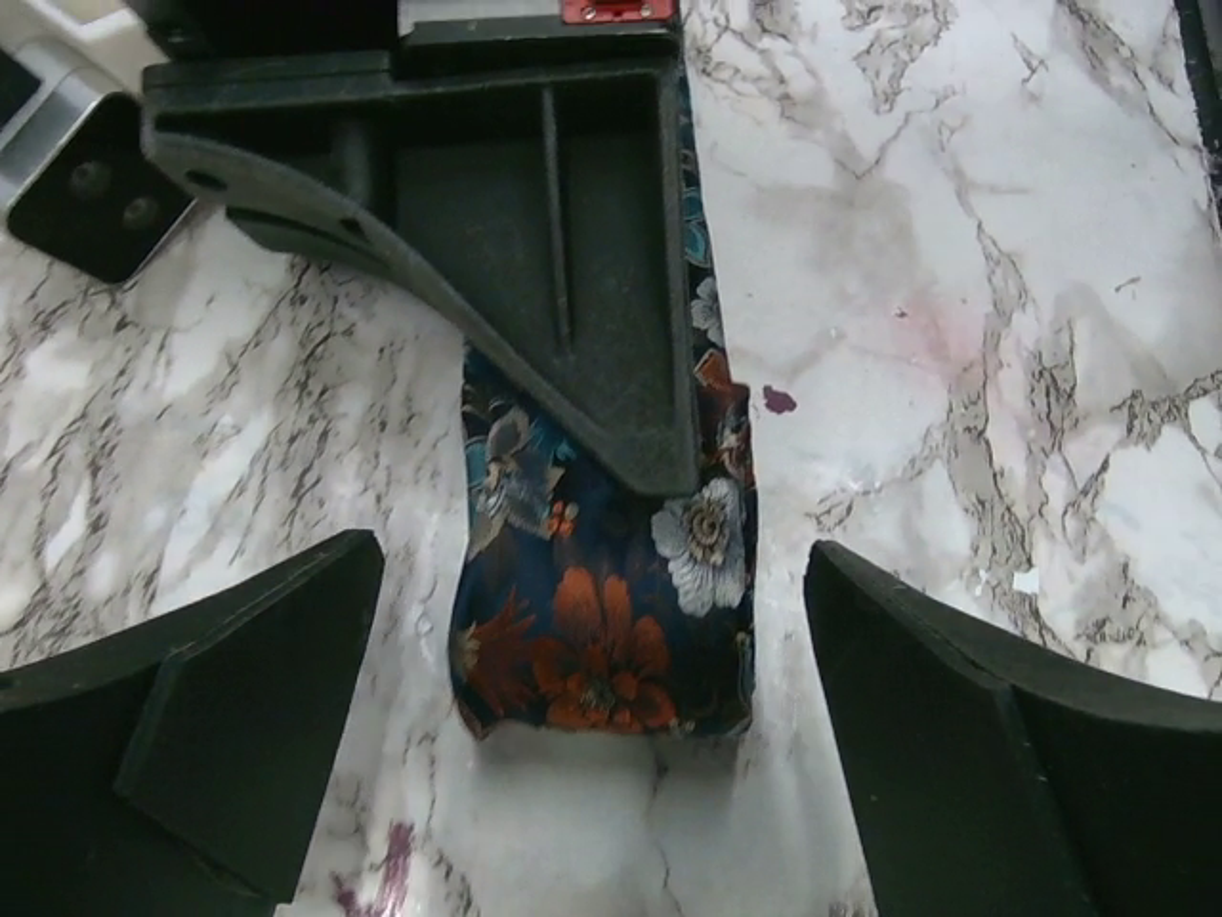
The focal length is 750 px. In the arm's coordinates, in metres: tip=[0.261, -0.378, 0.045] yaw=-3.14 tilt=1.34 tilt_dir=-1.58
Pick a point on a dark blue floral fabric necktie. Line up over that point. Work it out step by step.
Dark blue floral fabric necktie: at (604, 606)
Going straight down, the gripper lands at: (584, 561)
Offset right in the image ≈ 0.003 m
Offset up in the image ≈ -0.014 m
Image right, in the arm's axes = (cos(yaw), sin(yaw)) = (cos(-3.14), sin(-3.14)) = (-1.000, -0.002)
Image up, in the arm's axes = (-sin(yaw), cos(yaw)) = (0.002, -1.000)
Move = offset right × image right + offset up × image up = 0.003 × (-1.000, -0.002) + (-0.014) × (0.002, -1.000) = (-0.003, 0.014) m
Goal = tip + move = (0.261, -0.378) + (-0.003, 0.014) = (0.258, -0.364) m
Length of the move = √((-0.003)² + 0.014²) = 0.014 m
Lined up before the move (within 0.02 m)? 0.014 < 0.02, so yes
